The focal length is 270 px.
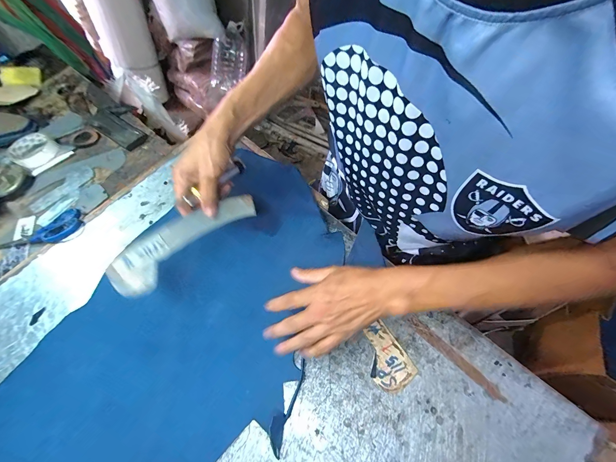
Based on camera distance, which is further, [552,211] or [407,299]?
[407,299]

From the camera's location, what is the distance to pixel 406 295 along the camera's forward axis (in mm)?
303

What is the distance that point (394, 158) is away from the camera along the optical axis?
0.262m

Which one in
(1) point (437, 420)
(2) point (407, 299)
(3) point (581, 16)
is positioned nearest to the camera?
(3) point (581, 16)

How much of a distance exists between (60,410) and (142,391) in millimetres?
99

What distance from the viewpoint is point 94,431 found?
34.2cm

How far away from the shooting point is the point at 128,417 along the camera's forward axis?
1.151 feet

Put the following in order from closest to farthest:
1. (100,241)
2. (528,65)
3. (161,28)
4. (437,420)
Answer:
(528,65), (437,420), (100,241), (161,28)

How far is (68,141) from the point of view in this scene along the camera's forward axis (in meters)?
0.604

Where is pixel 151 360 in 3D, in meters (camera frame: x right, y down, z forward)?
(-0.223, 0.185, 0.381)

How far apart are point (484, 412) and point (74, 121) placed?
99.2 cm

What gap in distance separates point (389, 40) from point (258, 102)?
23.2 cm

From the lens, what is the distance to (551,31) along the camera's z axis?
147mm

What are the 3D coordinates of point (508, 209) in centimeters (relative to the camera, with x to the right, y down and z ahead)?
(16.3, -1.8, 22.0)

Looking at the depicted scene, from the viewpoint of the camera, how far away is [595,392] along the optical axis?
3.222 feet

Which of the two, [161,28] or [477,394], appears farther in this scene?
[161,28]

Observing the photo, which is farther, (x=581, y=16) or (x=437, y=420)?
(x=437, y=420)

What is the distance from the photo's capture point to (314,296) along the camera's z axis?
1.079 ft

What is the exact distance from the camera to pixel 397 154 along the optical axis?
0.835 ft

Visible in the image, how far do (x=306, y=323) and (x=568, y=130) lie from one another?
28.8cm

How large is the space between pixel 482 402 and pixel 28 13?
1.288 metres

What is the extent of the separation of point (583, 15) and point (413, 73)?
88 millimetres

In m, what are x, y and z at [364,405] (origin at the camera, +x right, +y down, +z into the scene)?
(0.074, 0.229, 0.352)
